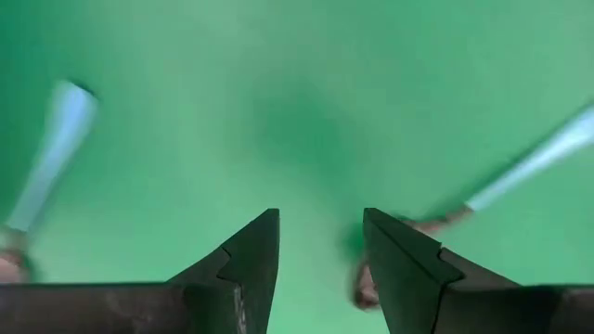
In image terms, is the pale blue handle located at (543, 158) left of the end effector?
No
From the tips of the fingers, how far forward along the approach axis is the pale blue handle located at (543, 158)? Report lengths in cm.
About 7.8 cm, forward only.
